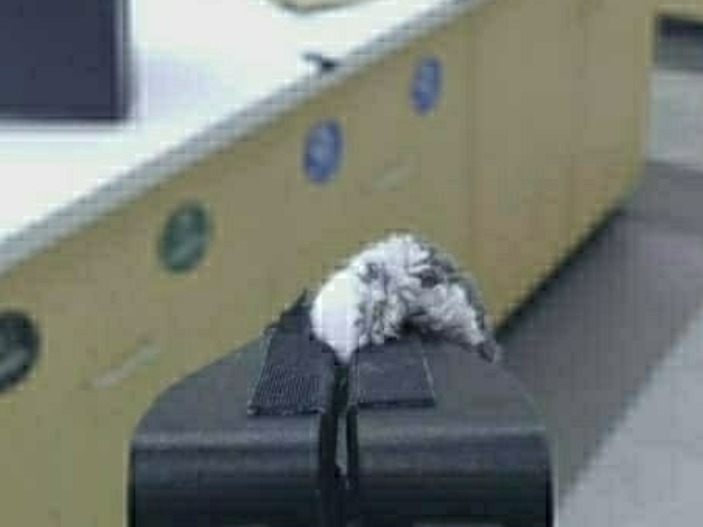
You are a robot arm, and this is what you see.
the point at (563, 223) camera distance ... 7.7 feet
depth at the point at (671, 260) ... 7.9 feet
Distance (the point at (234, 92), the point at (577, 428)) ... 3.4 feet
